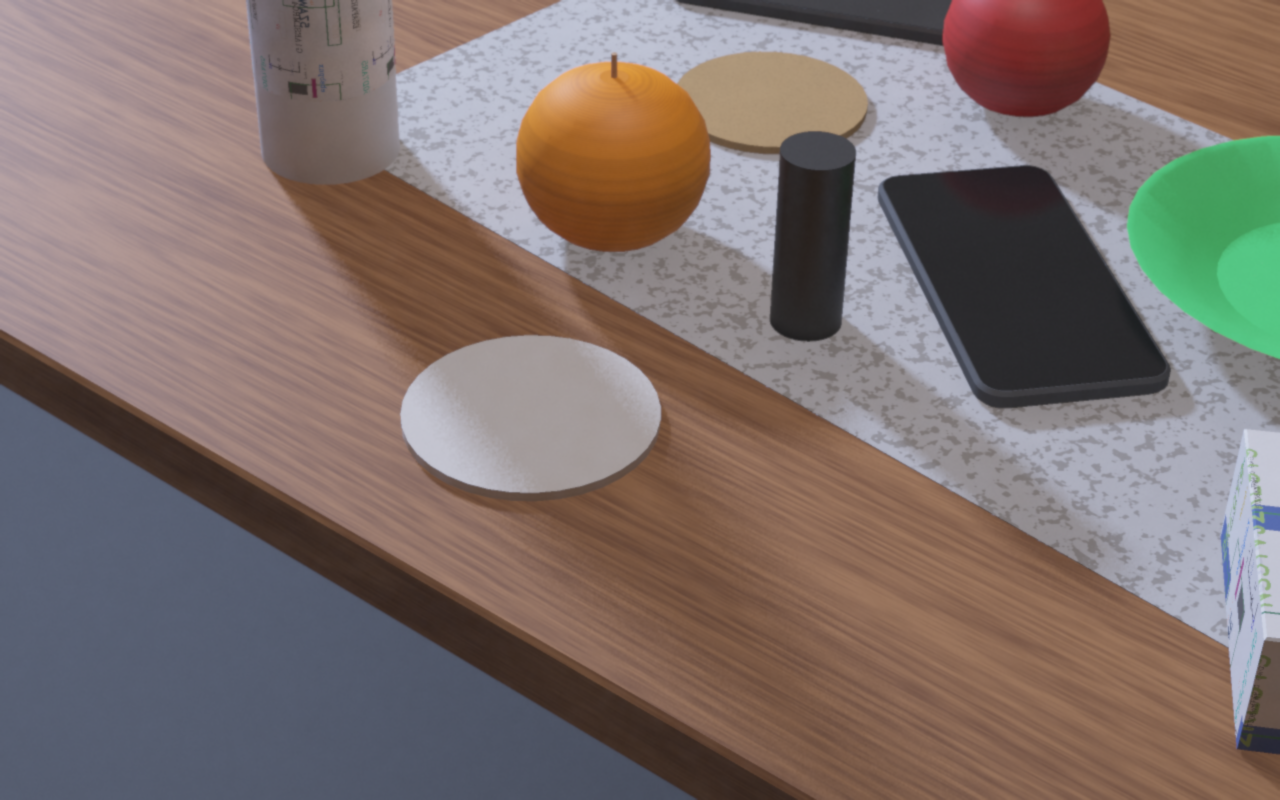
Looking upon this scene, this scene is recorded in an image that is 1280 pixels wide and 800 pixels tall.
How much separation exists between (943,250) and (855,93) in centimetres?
13.8

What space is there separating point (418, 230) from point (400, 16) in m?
0.19

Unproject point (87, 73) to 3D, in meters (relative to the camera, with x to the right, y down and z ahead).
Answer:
(-0.253, -0.149, 1.027)

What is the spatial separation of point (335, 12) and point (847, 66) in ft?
0.85

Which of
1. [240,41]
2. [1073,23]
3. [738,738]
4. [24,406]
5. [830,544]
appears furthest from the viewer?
[24,406]

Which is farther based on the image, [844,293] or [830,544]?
[844,293]

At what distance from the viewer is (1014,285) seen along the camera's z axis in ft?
2.90

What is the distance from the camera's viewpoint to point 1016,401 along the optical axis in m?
0.83

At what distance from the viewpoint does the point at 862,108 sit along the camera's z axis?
1003 millimetres

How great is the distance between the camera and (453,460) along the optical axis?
79.7cm

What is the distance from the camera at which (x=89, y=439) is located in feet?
6.16

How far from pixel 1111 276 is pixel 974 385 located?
0.309 ft

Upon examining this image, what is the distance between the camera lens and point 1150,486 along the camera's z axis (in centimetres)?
79.7

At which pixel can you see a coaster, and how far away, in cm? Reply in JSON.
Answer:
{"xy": [530, 418], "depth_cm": 81.8}

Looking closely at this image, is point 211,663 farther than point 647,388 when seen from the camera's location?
Yes

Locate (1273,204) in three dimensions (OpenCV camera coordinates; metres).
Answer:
(0.265, -0.082, 0.936)

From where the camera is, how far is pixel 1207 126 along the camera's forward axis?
3.295ft

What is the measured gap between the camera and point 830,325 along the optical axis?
2.835 ft
